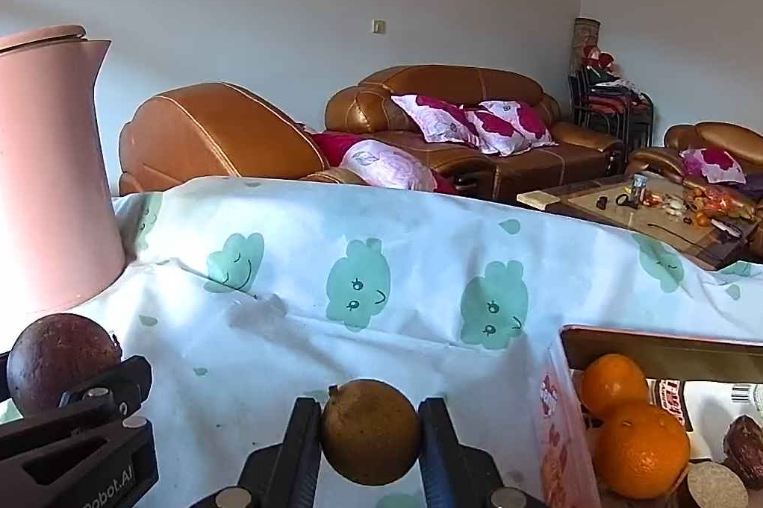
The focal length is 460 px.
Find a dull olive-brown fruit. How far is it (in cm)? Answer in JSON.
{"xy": [369, 424], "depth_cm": 10.5}
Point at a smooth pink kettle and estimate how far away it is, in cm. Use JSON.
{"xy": [42, 242], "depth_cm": 27.9}
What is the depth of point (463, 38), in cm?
295.2
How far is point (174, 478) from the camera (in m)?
0.18
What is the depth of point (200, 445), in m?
0.20
